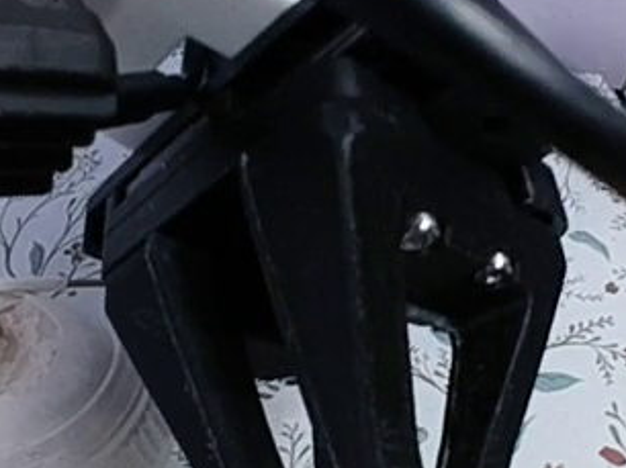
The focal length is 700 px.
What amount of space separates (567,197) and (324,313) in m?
0.32

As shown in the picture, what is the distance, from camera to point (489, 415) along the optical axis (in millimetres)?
113

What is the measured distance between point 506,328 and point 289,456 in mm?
135

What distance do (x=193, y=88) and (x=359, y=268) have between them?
57 millimetres

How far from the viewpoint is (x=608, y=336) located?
0.930 ft

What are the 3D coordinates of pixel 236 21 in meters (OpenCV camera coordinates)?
(-0.015, -0.041, 0.129)

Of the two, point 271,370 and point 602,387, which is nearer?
point 271,370

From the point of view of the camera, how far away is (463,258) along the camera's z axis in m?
0.11

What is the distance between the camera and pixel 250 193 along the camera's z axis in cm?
10.7

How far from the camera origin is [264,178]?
0.344 ft

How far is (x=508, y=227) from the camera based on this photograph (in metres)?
0.12

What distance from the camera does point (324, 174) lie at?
97mm

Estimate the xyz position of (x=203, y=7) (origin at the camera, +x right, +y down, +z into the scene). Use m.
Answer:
(-0.021, -0.043, 0.125)

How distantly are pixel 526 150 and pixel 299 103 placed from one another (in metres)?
0.05

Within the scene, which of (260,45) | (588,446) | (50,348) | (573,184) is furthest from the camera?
(573,184)

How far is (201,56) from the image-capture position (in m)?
0.13

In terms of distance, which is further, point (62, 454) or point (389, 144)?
point (62, 454)

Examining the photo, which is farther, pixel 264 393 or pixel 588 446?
pixel 264 393

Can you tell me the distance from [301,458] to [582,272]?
0.560 feet

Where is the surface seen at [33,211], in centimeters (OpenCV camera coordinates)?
(-15.7, -1.3, 37.1)

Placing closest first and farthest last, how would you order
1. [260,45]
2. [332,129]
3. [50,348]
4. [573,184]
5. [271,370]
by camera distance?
1. [332,129]
2. [260,45]
3. [271,370]
4. [50,348]
5. [573,184]

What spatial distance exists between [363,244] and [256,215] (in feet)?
0.06

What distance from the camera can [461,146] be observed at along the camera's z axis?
11.9 centimetres
